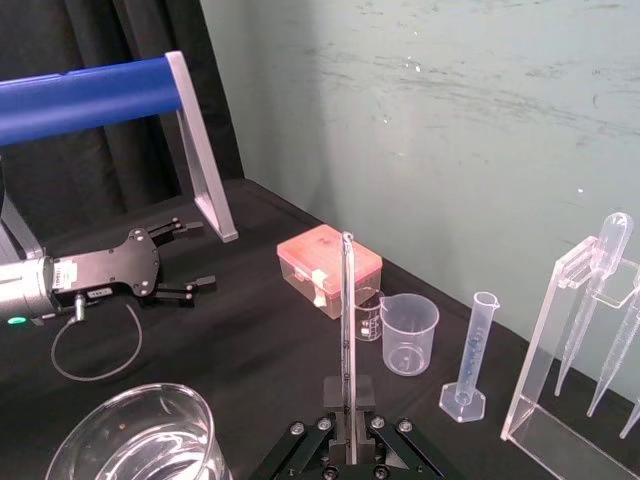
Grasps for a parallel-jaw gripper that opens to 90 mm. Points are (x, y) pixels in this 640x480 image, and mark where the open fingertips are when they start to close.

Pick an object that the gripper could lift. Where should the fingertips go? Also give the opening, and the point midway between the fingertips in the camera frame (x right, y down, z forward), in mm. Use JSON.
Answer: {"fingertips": [[453, 346], [503, 307]], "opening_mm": 65, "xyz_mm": [125, 64, 314]}

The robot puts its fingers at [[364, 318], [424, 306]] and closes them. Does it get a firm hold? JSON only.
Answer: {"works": false, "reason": "slips"}

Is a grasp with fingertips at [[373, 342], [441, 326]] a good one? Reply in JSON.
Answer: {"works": true}

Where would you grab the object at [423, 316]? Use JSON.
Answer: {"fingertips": [[368, 331], [447, 332]]}

